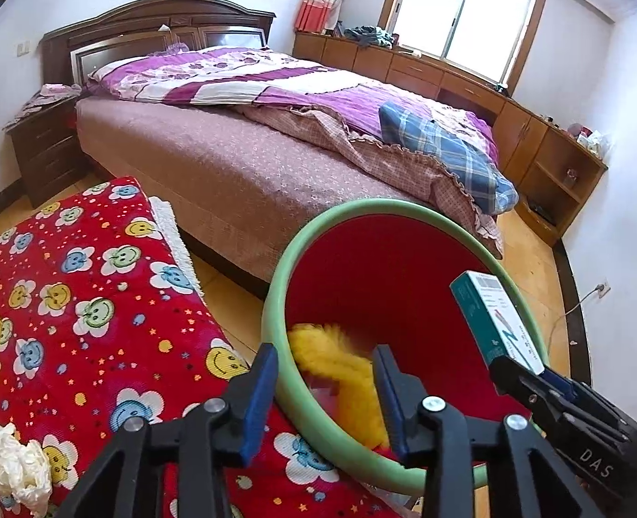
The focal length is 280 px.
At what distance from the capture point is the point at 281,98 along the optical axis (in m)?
0.697

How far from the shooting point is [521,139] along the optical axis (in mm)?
1803

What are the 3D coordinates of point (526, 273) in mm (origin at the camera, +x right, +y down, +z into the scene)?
(1165, 62, 1281)

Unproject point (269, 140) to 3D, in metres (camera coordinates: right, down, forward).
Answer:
(-0.122, -0.297, 0.664)

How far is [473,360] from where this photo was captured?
0.264 metres

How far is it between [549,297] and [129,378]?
1.763 meters

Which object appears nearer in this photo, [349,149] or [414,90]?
[349,149]

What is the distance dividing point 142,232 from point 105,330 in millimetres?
103

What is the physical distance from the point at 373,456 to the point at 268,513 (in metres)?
0.063

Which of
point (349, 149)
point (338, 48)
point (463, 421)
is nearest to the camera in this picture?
point (463, 421)

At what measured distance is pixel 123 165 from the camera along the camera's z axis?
0.852 m

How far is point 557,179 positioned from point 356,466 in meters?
2.513

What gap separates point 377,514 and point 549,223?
239.5cm

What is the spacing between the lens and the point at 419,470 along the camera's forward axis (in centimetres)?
10.7

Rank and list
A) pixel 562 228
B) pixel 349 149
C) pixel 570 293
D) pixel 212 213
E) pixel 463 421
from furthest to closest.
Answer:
pixel 562 228
pixel 570 293
pixel 212 213
pixel 349 149
pixel 463 421

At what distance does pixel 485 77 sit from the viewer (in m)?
2.120

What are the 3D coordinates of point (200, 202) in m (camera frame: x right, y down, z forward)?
(-0.312, -0.153, 0.697)

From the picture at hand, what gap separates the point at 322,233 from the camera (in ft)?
0.731

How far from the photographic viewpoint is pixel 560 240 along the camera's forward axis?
1531 millimetres

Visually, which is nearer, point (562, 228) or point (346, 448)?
point (346, 448)

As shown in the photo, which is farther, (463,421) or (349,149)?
(349,149)

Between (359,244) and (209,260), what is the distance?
0.702 metres

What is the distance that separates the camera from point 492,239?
1.500ft
